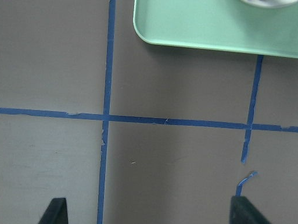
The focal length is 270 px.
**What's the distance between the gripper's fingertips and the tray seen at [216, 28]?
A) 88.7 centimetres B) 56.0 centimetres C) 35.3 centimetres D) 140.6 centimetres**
C) 35.3 centimetres

